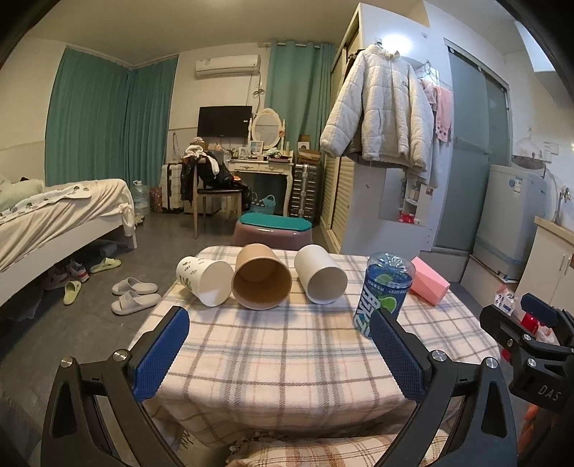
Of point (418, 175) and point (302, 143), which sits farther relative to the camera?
point (302, 143)

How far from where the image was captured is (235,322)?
11.68 inches

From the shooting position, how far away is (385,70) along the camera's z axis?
0.846m

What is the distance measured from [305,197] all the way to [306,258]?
2.150 metres

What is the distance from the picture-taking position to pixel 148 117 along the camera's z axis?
2605 millimetres

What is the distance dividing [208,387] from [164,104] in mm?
3666

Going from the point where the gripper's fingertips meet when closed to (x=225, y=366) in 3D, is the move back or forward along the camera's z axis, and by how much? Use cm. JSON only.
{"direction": "forward", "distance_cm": 9.1}

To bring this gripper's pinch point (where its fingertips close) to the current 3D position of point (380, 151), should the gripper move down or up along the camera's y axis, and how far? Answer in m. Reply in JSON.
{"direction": "up", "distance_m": 0.554}

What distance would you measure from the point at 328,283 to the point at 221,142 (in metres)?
2.846

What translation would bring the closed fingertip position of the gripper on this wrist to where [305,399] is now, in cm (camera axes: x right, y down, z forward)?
(2.8, 12.4, 5.8)

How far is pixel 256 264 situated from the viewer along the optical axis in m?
0.390

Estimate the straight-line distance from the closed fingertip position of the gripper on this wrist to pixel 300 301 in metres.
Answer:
0.237

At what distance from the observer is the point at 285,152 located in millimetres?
2480

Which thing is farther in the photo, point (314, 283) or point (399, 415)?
point (314, 283)

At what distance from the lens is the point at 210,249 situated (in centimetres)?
51.5

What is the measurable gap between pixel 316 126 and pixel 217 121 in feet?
4.299

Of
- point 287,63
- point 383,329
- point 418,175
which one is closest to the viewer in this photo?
point 383,329

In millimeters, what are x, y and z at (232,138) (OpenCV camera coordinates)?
(-602, -1408, 2623)

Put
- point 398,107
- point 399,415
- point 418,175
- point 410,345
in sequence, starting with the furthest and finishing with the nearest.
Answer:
1. point 418,175
2. point 398,107
3. point 399,415
4. point 410,345

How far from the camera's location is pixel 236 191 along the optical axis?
1.826 metres

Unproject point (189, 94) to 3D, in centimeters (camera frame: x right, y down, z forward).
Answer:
(-127.0, -217.6, 243.5)

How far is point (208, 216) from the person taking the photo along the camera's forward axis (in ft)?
8.563

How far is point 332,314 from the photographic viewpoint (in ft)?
1.083

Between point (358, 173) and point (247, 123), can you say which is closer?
point (358, 173)

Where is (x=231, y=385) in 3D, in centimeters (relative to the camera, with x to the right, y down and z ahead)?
(-4.9, 14.8, 19.7)

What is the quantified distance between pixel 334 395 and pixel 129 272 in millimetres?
1527

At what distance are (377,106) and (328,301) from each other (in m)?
1.074
